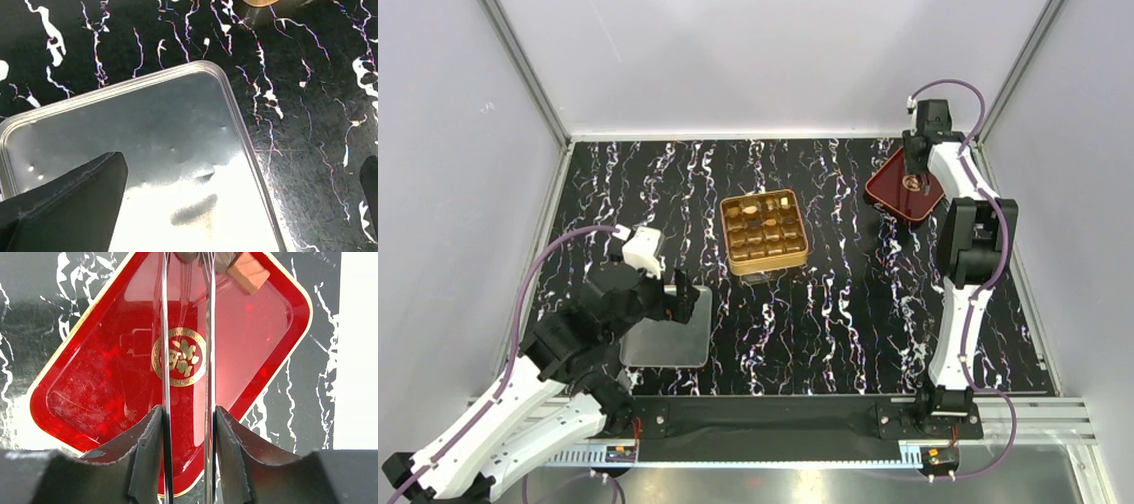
Prompt: tool tip to the silver square lid at <141, 206>, distance please
Measure in m. Leave out the unit.
Response: 0.200

